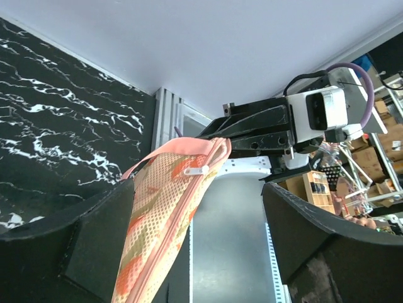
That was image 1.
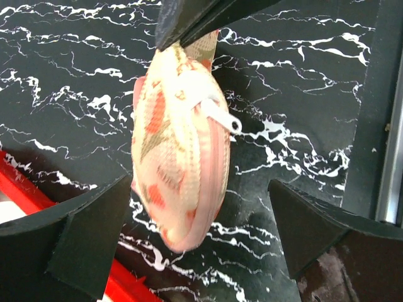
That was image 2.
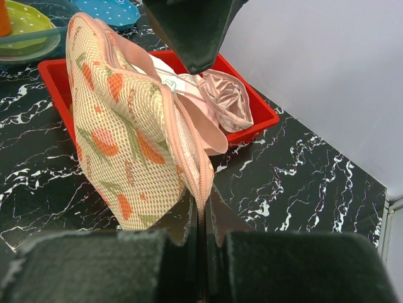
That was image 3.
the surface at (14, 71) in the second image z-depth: 43.3 centimetres
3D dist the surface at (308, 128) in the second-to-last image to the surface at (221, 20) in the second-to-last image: 21.9 centimetres
